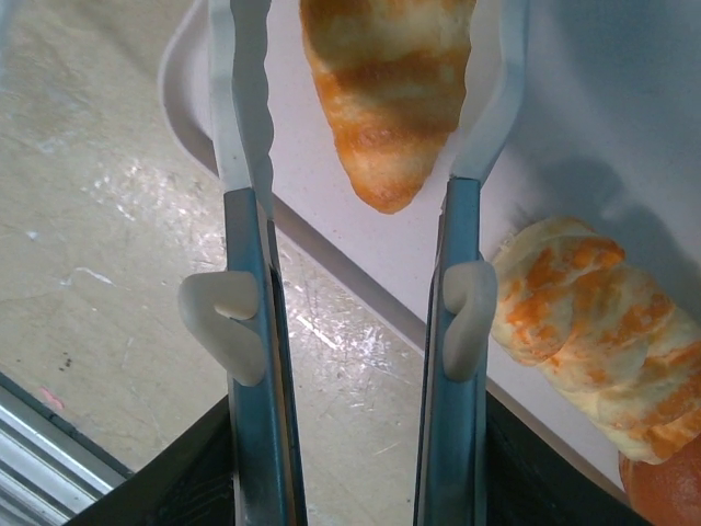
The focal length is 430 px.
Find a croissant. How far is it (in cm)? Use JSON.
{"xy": [583, 317], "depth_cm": 16.0}
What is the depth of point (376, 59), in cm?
13.6
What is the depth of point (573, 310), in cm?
16.1
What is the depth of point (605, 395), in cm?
17.0
